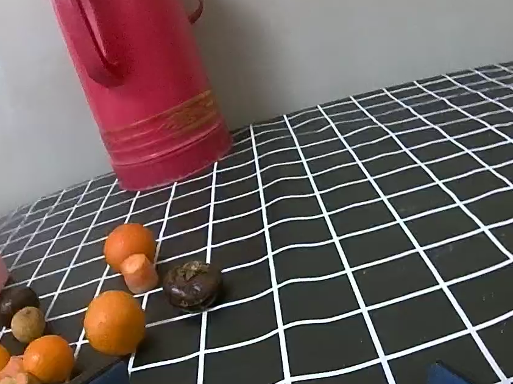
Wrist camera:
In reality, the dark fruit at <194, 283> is 3.7 cm wide.
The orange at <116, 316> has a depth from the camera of 25.0 cm.
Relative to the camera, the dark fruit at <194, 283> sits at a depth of 27.9 cm.
